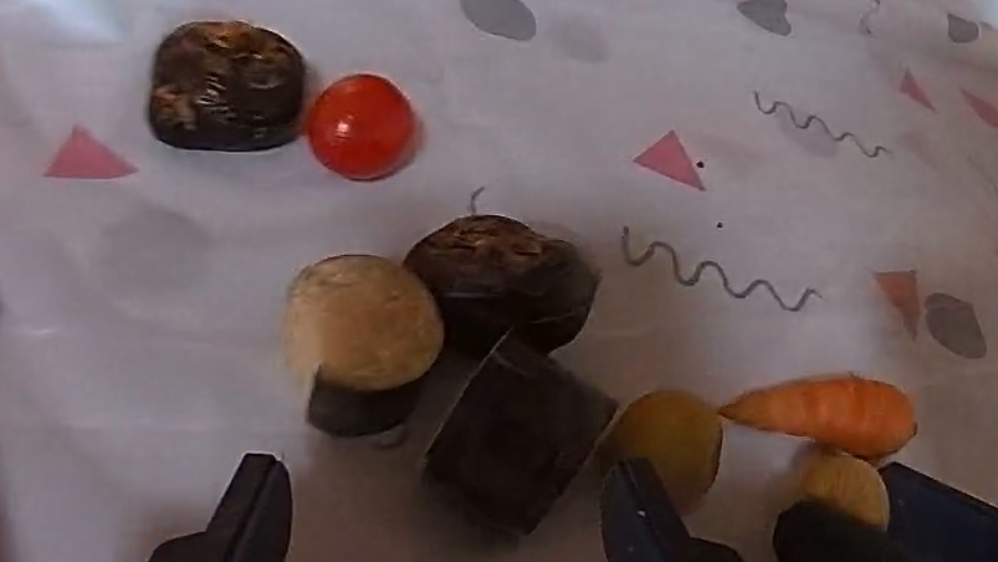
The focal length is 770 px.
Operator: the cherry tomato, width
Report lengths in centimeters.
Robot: about 2.8 cm
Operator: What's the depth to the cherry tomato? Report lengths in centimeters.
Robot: about 19.6 cm
